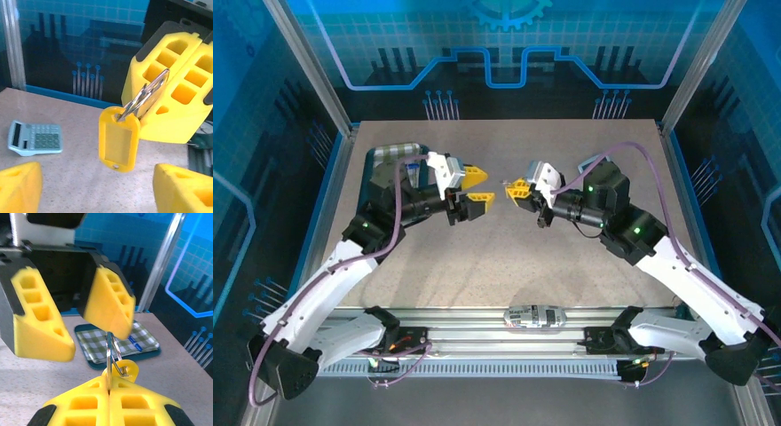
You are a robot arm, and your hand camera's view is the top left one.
**Question:** Lining up with the yellow-orange tag @ (119,139) — what's the left/right and up/down move for the gripper? Roughly is fine.
**Answer:** Right by 0.01 metres, then up by 0.00 metres.

**Question:** how much further does the gripper need to advance to be level with the yellow-orange tag @ (119,139)
(1) 0.02 metres (2) 0.01 metres
**Answer:** (1)

